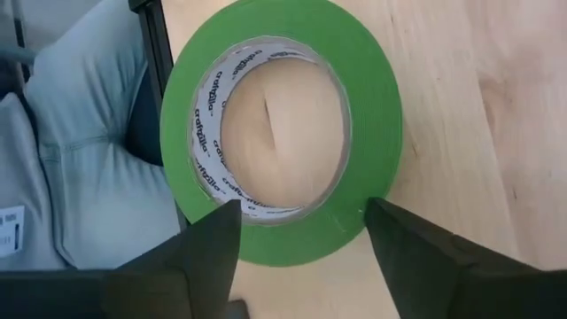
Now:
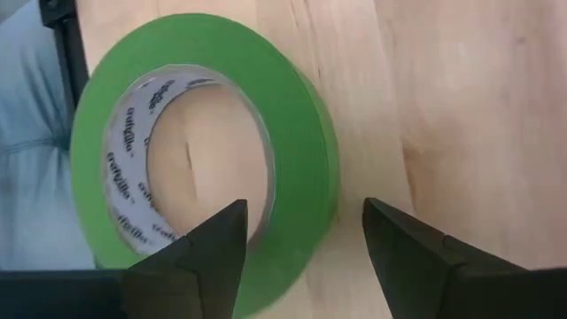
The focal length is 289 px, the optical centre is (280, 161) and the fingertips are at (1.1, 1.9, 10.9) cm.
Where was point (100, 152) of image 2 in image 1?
[189, 108]
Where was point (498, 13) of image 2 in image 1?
out of view
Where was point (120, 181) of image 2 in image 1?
[201, 135]
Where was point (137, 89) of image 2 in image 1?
[231, 55]
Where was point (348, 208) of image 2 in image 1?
[424, 141]
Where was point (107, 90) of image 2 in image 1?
[204, 53]
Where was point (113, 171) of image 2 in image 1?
[197, 126]
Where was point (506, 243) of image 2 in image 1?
out of view
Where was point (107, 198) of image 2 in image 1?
[190, 148]
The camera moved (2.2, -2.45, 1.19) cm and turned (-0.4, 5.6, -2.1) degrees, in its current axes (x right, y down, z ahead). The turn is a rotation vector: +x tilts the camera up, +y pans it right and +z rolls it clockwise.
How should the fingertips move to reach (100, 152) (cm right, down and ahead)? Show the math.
In image 1: (189, 108)
Lens distortion: small
With the camera's turn undone = (189, 108) rotated by (0.4, -5.6, 2.1) degrees = (159, 100)
Parallax in x = 159 − 100 = 59 px
Pixels from centre = 159 − 280 = -121 px
Depth = (focal length × move right − pixels from centre × move ahead) ÷ parallax = (289 × 2.2 − (-121) × 1.19) ÷ 59 = (635.8 − (-143.99)) ÷ 59 = 779.79 ÷ 59 = 13.2 cm
Right of the camera = (x − centre x) × depth ÷ focal length = (100 − 280) × 13.2 ÷ 289 = -8.2 cm
Down from the camera = (y − centre y) × depth ÷ focal length = (152 − 161) × 13.2 ÷ 289 = -0.4 cm
From the fingertips = (right, down, depth) − fingertips = (-8.2, -0.4, 13.2) − (1.1, 1.9, 10.9) = (-9.3, -2.3, 2.3) cm
Between the fingers? no
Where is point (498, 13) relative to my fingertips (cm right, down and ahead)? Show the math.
In image 1: out of view, so can't triangulate
Depth ≈ 9.2 cm
Right of the camera = (x − centre x) × depth ÷ focal length = (498 − 280) × 9.2 ÷ 289 = 6.9 cm
Down from the camera = (y − centre y) × depth ÷ focal length = (13 − 161) × 9.2 ÷ 289 = -4.7 cm
From the fingertips = (right, down, depth) − fingertips = (6.9, -4.7, 9.2) − (1.1, 1.9, 10.9) = (5.8, -6.6, -1.7) cm
Between the fingers? no
